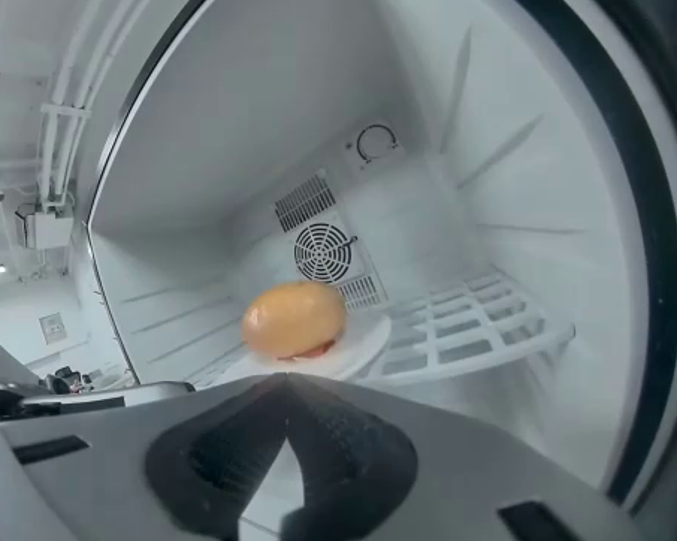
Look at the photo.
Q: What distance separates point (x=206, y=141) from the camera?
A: It's 17.1 centimeters away.
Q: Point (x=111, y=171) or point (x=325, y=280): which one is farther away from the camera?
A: Point (x=325, y=280), it's more distant.
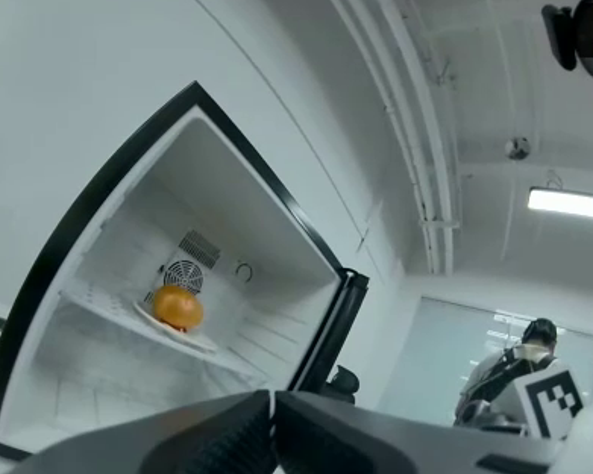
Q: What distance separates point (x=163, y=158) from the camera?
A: It's 31.7 centimeters away.
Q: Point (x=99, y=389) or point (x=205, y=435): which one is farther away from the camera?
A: Point (x=99, y=389), it's more distant.
